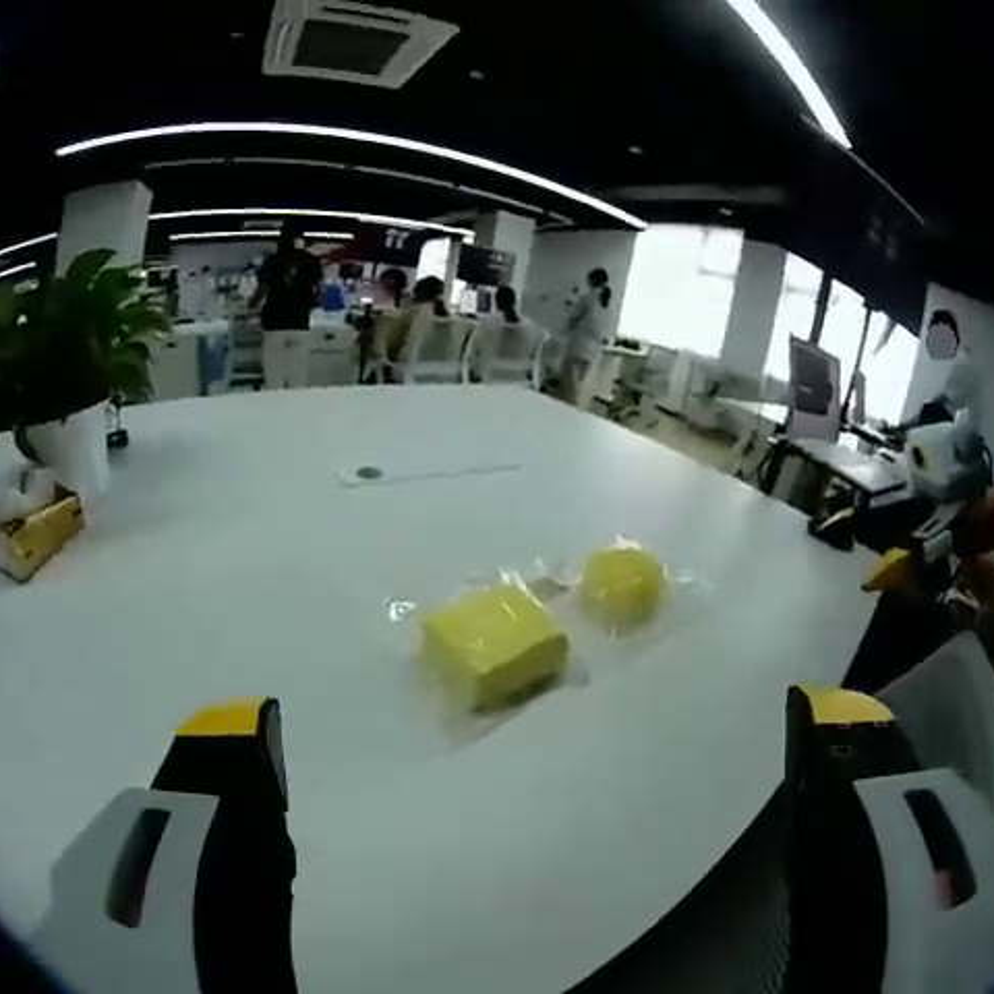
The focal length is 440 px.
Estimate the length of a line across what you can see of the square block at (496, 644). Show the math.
Actual size ≈ 10.0 cm
Endpoints: (433, 677), (554, 616)
Size in the image = √((554 − 433)² + (677 − 616)²) = 136 px
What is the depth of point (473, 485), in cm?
61.9
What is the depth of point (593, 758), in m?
0.251
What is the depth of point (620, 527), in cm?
57.9
